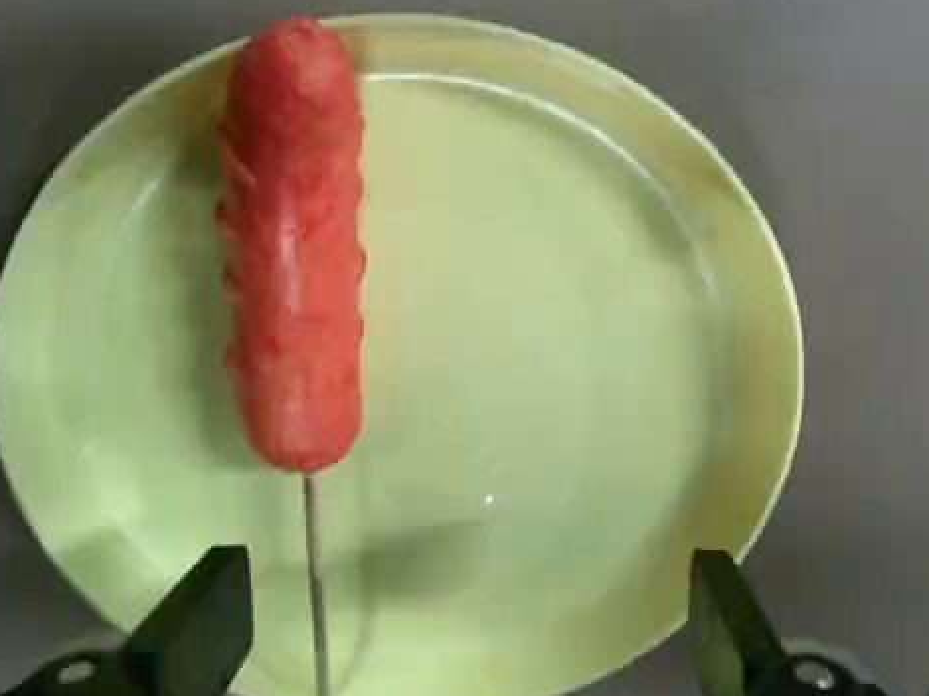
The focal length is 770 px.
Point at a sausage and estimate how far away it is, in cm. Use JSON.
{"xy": [295, 244], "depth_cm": 13.6}
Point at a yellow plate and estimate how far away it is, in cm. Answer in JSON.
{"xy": [532, 424], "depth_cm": 19.6}
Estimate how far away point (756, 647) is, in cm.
10.6
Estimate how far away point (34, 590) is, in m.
0.21
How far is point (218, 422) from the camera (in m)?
0.19
